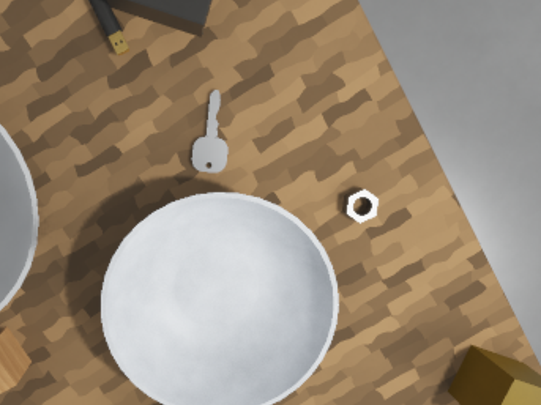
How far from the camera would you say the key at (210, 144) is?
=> about 30.7 cm
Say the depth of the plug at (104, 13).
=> about 27.7 cm
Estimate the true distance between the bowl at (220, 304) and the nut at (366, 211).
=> about 11.7 cm
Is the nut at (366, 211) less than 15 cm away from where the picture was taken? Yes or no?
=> no
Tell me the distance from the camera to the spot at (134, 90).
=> about 29.6 cm
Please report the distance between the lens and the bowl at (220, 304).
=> about 32.6 cm
